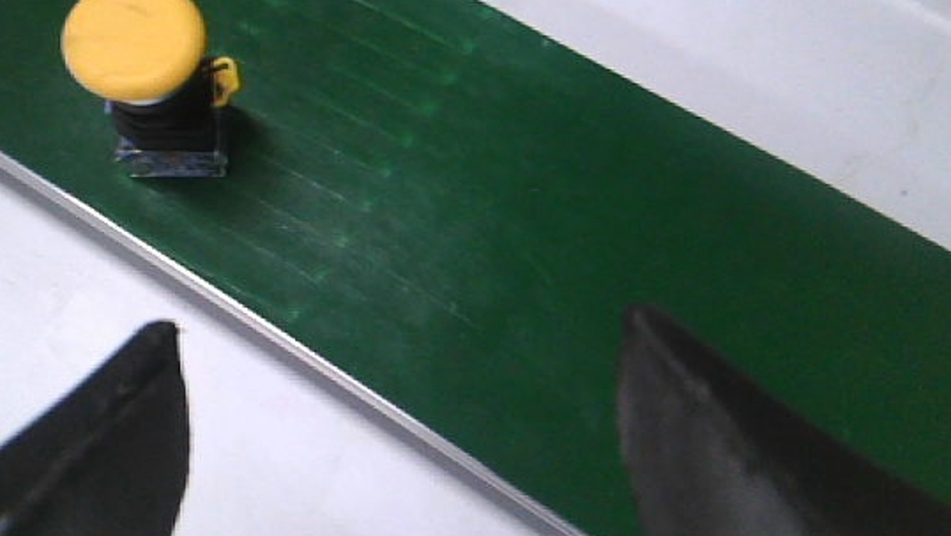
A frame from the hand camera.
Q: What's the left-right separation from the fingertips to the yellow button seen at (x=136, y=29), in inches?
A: 2.8 in to the left
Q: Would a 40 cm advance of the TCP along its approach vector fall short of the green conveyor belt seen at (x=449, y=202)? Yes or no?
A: no
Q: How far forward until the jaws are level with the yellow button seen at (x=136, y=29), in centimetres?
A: around 12.5 cm
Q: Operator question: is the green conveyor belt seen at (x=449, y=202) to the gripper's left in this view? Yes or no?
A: no
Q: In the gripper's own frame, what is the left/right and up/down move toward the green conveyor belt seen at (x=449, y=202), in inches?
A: 0.6 in to the right, 2.2 in down
